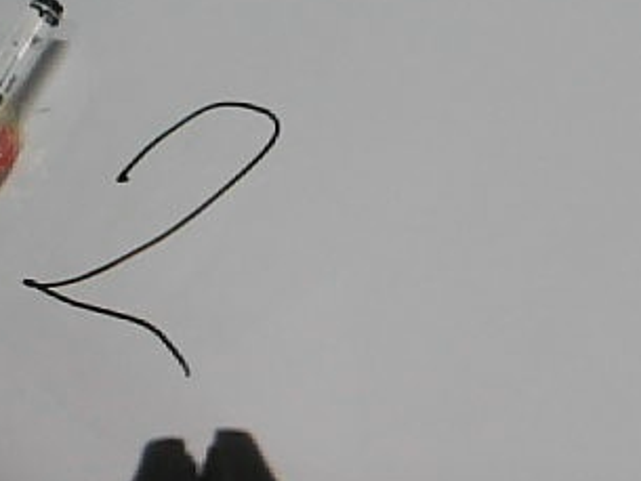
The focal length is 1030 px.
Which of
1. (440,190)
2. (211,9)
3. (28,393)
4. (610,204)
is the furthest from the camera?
(211,9)

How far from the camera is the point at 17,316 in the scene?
16.00 inches

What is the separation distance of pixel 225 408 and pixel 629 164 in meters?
0.151

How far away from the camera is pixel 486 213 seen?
34.2cm

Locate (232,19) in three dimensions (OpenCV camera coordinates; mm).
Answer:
(-37, -93, 431)

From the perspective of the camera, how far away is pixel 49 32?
0.453m

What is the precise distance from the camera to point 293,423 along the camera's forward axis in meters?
0.337

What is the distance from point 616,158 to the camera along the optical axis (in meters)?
0.332

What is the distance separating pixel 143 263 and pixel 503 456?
0.516 feet

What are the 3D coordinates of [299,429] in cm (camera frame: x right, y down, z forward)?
(-0.7, 6.1, 33.5)

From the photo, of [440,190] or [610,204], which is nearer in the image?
[610,204]

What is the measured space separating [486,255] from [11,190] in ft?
0.713

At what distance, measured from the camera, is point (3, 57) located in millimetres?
441

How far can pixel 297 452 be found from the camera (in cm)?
33.1

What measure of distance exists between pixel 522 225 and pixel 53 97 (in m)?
0.229

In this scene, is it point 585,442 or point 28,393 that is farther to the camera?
point 28,393

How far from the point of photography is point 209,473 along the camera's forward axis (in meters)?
0.102

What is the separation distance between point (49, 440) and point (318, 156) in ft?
0.473

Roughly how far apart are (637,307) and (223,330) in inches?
5.38

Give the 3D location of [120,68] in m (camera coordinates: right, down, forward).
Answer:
(-0.088, -0.076, 0.447)

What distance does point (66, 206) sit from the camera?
42.3 centimetres

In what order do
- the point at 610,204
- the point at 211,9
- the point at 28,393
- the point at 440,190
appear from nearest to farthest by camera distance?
the point at 610,204
the point at 440,190
the point at 28,393
the point at 211,9
